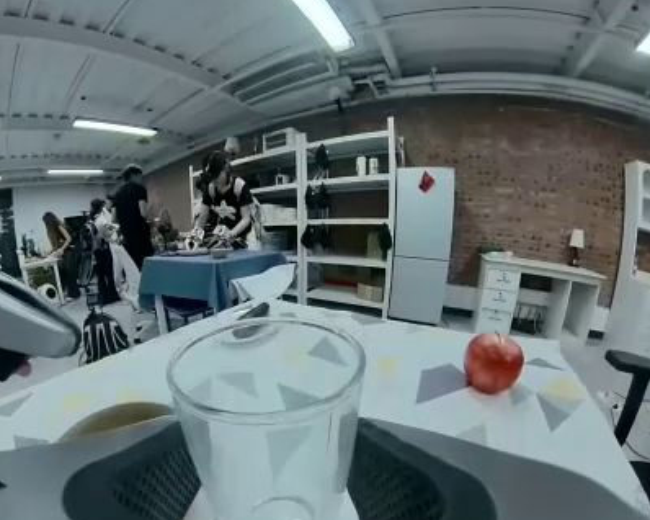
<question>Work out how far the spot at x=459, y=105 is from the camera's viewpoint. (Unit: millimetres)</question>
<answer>2530mm.</answer>
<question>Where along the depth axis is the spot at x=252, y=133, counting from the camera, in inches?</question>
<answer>146.7in.</answer>
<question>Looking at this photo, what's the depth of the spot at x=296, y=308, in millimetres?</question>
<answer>595mm.</answer>
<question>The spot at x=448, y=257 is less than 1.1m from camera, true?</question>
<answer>No.</answer>
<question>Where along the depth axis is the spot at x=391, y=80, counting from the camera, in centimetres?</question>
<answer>245.7cm.</answer>
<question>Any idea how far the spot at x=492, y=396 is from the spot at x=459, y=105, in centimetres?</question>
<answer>322.8cm.</answer>
